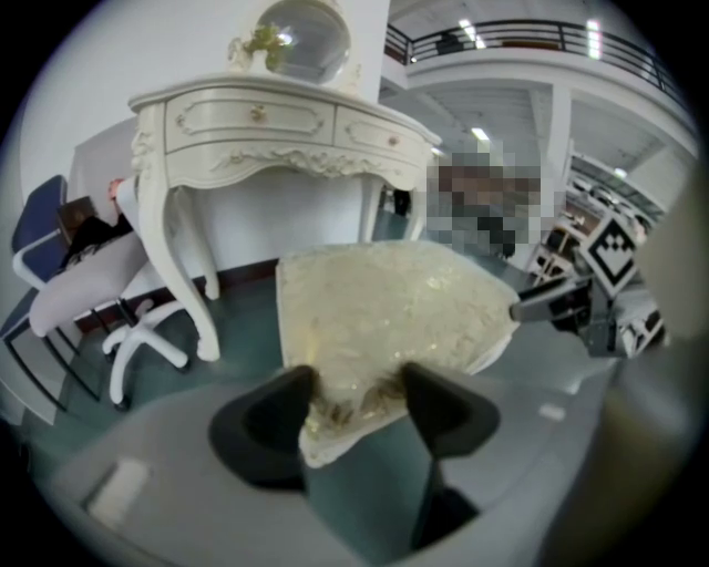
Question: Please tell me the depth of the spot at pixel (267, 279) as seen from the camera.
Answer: about 86.6 centimeters

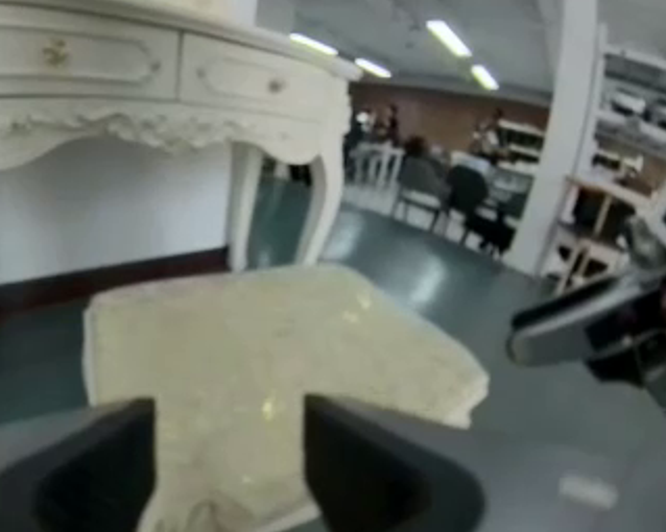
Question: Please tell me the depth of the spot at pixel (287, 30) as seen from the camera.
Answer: about 392.9 centimeters

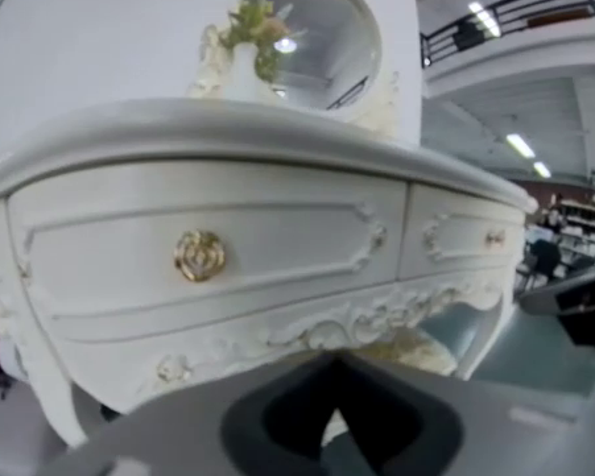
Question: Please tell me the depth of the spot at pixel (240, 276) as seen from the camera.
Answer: about 14.8 centimeters

